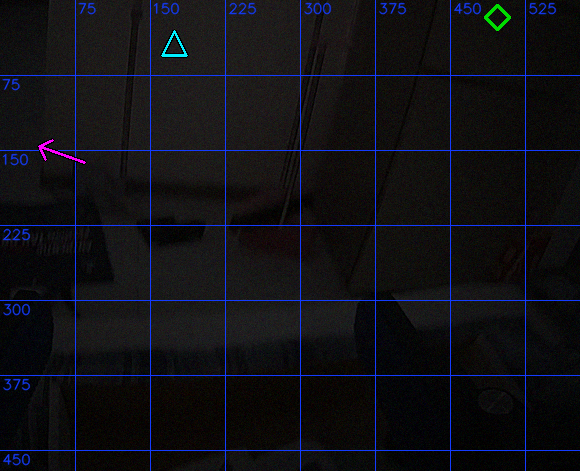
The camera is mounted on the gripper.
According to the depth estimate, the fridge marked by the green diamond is 1.08 m from the camera.
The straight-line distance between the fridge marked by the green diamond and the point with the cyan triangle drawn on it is 0.91 m.
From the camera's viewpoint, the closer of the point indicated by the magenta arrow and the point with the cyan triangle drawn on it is the point with the cyan triangle drawn on it.
